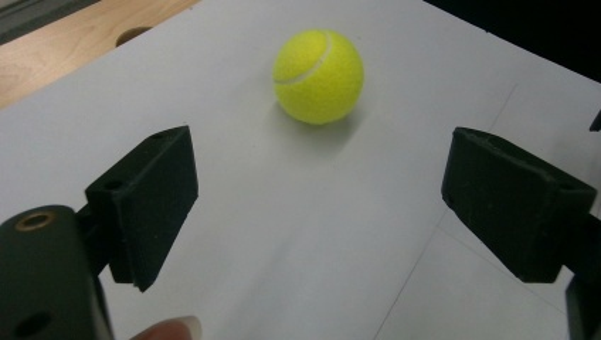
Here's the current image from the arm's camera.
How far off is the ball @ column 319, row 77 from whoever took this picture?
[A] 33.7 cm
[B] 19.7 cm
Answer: [B] 19.7 cm
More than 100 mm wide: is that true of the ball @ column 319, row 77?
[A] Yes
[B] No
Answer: [B] No
